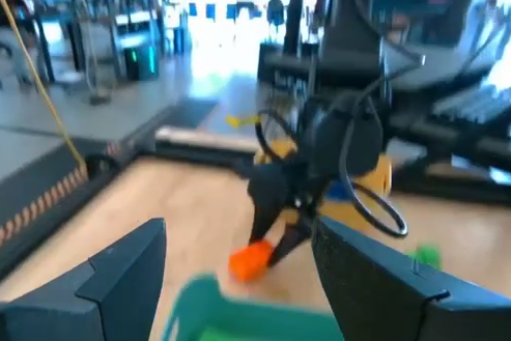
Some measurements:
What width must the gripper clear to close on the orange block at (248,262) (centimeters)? Around 3.9 centimeters.
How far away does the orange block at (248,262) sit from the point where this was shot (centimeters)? Around 42.4 centimeters.
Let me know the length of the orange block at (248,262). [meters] Around 0.060 meters.
